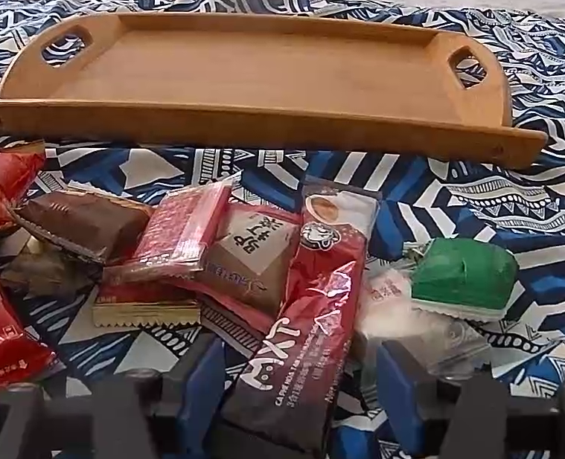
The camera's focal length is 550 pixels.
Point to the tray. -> x=254, y=79
